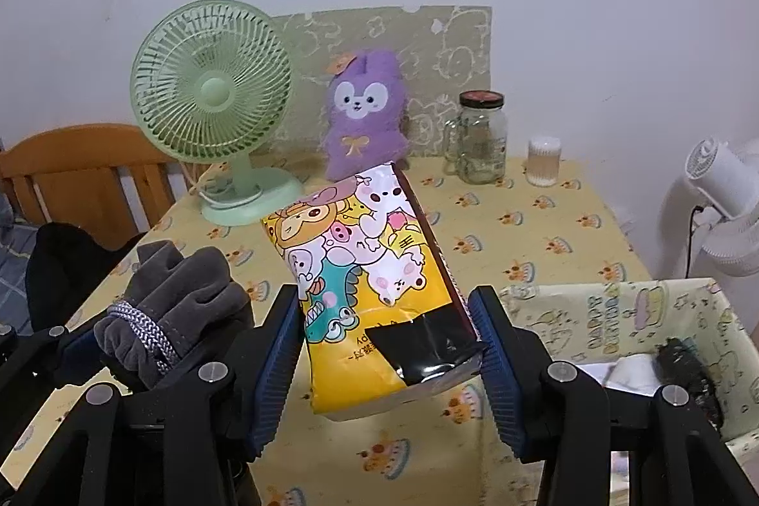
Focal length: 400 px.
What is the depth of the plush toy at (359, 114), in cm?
65.8
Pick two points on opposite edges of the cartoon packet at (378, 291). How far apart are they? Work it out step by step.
Physical span: about 4.2 cm
Edges: (305, 322), (444, 263)
Span in the image = sqrt((444 - 305)^2 + (322 - 263)^2) = 151 px
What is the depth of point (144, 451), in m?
0.061
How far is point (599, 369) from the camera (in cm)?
28.0
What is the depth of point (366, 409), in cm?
9.5
